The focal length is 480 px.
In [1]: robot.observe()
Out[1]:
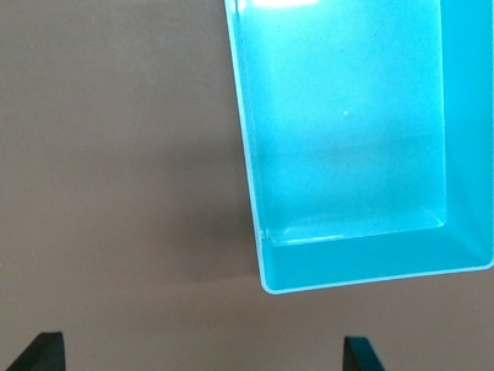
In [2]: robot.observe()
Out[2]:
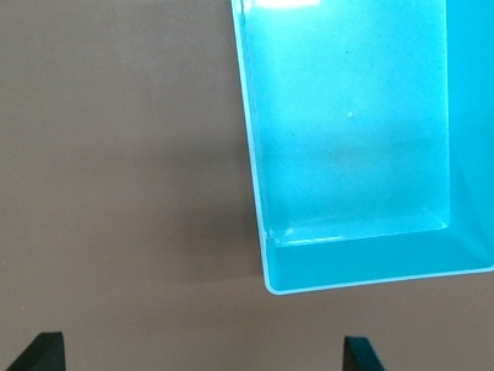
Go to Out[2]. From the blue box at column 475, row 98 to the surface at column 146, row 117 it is 349 mm.
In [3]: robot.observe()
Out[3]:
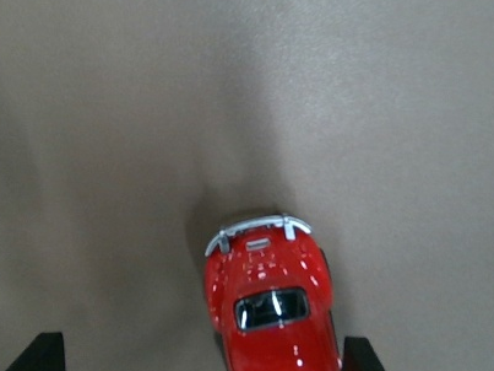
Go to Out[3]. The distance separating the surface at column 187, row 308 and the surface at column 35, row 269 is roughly 60 mm.
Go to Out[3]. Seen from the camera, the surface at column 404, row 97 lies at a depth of 171 mm.
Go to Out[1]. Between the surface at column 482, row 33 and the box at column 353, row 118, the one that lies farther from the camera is the box at column 353, row 118.
